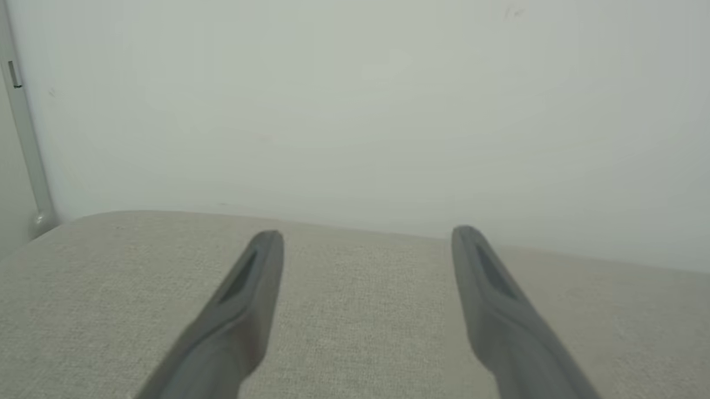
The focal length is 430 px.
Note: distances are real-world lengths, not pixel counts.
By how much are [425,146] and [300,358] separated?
0.40 metres

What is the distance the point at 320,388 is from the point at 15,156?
0.63 meters

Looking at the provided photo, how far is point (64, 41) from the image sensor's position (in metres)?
0.61

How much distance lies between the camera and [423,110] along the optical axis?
1.950ft

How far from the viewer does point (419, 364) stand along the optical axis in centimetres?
29.7

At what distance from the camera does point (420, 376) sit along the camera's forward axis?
287mm

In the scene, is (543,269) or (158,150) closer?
(543,269)

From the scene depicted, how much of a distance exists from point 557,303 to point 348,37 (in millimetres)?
412

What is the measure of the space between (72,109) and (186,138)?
172 millimetres

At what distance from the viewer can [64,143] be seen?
2.239 ft

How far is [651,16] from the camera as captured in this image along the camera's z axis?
1.673 feet

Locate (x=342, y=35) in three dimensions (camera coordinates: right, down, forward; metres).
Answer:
(-0.015, -0.215, 0.567)

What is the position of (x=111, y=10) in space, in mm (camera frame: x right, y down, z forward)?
(-321, -250, 585)

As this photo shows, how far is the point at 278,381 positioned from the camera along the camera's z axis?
27.8cm

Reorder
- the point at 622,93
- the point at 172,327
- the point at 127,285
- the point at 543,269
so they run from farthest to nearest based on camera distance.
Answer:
1. the point at 622,93
2. the point at 543,269
3. the point at 127,285
4. the point at 172,327

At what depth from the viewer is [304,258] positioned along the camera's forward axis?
0.42 m

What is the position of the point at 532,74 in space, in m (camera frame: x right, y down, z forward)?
(0.237, -0.168, 0.557)

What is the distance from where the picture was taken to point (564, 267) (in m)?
0.45

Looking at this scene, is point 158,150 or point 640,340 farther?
point 158,150

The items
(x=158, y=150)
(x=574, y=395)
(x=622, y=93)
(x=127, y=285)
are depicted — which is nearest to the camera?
(x=574, y=395)

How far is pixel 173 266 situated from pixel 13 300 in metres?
0.12

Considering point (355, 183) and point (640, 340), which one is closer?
point (640, 340)

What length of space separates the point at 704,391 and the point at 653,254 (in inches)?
17.00
